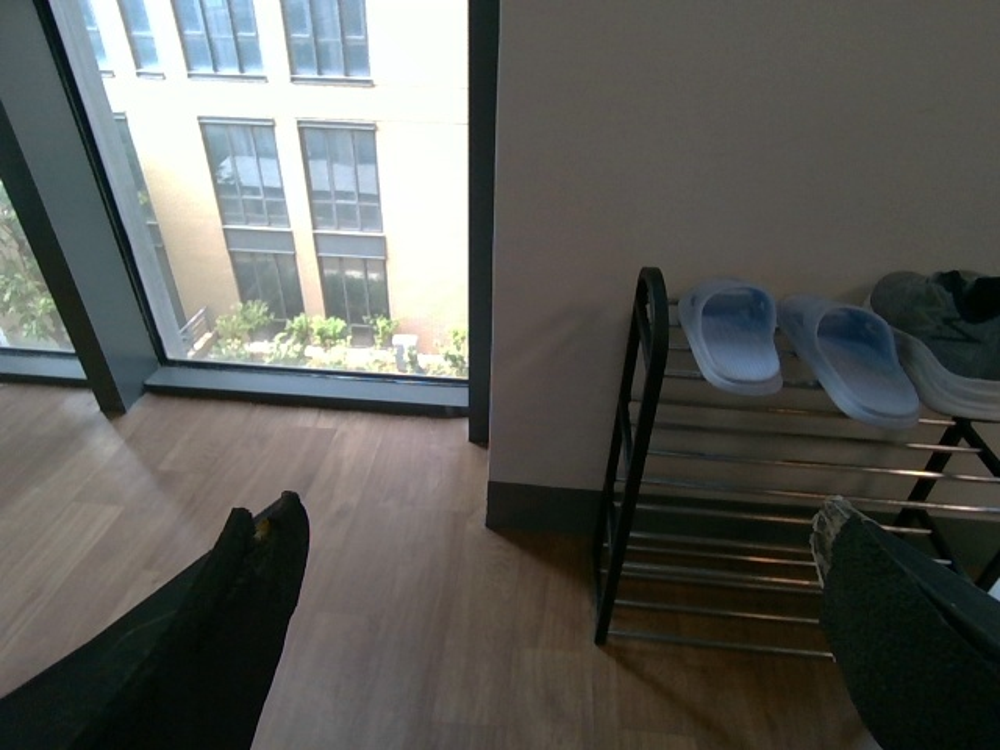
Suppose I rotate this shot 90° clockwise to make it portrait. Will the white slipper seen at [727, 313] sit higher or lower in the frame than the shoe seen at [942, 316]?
higher
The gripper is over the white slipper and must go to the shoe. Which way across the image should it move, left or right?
right
